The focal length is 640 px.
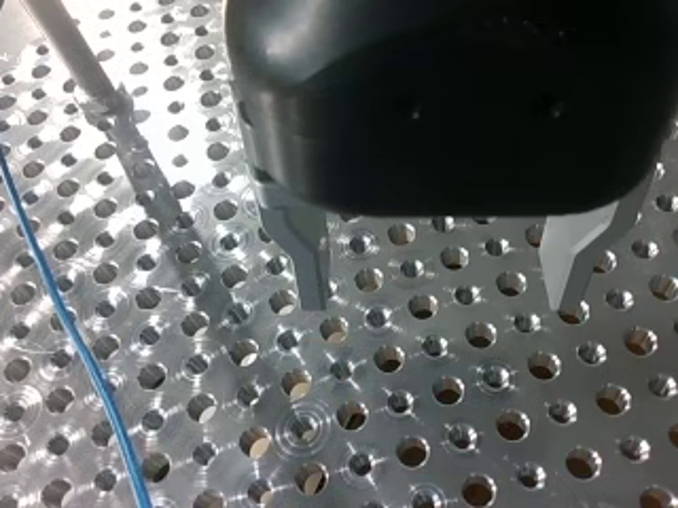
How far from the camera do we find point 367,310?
0.653 feet

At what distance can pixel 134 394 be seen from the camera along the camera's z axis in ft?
0.65

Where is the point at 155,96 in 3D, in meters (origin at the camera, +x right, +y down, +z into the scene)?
(-0.073, -0.064, 0.269)

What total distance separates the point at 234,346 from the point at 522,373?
88 mm

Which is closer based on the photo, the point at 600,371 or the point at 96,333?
the point at 600,371

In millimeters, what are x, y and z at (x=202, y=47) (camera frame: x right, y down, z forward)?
(-57, -87, 281)

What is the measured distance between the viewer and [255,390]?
0.19m

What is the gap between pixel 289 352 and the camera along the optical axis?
19.7cm

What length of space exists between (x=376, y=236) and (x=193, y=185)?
0.07m

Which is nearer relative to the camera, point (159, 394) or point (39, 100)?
point (159, 394)

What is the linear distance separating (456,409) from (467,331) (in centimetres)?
2.5

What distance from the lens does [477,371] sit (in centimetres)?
18.2

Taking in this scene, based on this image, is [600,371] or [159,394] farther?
[159,394]

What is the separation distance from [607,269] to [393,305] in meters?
0.07

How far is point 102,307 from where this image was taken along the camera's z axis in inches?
8.58

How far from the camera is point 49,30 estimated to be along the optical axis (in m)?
0.24

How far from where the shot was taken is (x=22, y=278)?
0.23m

